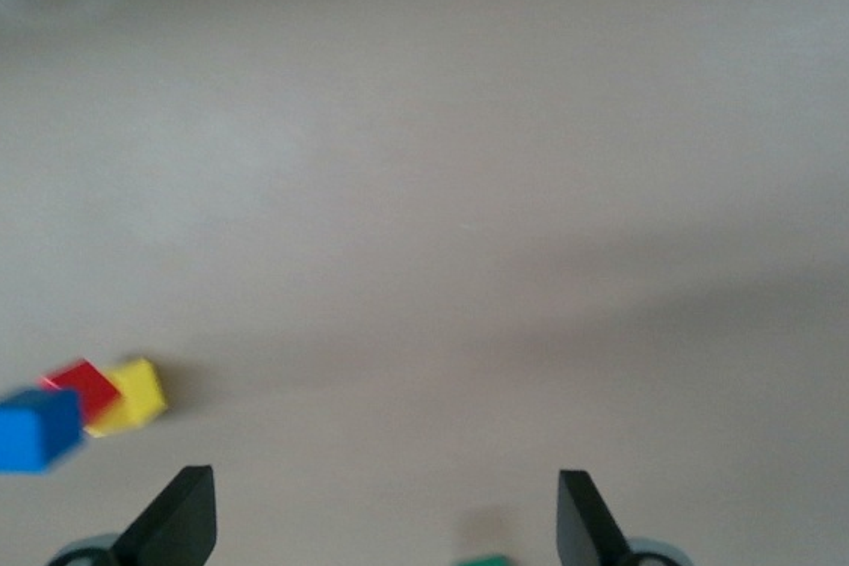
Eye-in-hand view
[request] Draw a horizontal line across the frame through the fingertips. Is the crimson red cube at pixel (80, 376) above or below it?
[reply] Above.
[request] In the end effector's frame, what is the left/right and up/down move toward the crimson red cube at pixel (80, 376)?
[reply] 11.2 inches to the left, 2.7 inches down.
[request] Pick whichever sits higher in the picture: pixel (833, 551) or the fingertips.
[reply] The fingertips.
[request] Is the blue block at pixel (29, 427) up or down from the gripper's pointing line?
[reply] Down.
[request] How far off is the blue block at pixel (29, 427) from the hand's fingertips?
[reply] 15.1 inches.
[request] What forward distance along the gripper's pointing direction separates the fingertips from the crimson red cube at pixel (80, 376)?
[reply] 13.0 inches.
